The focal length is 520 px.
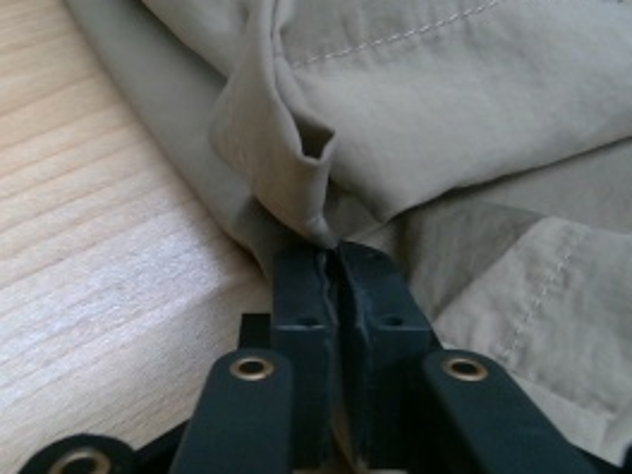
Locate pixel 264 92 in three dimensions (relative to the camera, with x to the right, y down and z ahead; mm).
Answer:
(-9, -25, 92)

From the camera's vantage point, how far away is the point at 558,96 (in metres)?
0.152

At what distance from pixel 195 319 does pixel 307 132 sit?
4.8cm

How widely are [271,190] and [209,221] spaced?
0.098ft

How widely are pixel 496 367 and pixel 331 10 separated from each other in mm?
101

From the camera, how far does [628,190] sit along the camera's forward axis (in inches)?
6.16

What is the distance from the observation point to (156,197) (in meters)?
0.123

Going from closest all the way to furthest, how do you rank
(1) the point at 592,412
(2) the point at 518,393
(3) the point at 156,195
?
1. (2) the point at 518,393
2. (1) the point at 592,412
3. (3) the point at 156,195

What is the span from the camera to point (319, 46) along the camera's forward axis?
135mm

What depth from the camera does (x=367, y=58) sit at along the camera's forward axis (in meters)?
0.139

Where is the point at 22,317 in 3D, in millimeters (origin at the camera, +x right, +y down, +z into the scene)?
(-61, 17, 102)

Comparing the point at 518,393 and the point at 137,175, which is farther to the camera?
the point at 137,175

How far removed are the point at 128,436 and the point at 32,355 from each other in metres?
0.026

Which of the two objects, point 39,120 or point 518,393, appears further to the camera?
point 39,120

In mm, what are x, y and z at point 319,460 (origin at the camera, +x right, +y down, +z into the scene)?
(0, 33, 76)

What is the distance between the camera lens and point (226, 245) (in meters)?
0.115

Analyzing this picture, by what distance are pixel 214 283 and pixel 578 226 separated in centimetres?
8.3

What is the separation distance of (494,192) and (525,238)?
0.024 m

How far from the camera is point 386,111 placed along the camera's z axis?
132 mm

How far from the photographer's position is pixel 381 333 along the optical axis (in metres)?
0.076

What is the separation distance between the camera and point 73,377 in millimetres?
99

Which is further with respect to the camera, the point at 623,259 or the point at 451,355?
the point at 623,259

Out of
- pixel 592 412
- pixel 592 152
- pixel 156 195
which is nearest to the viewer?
pixel 592 412
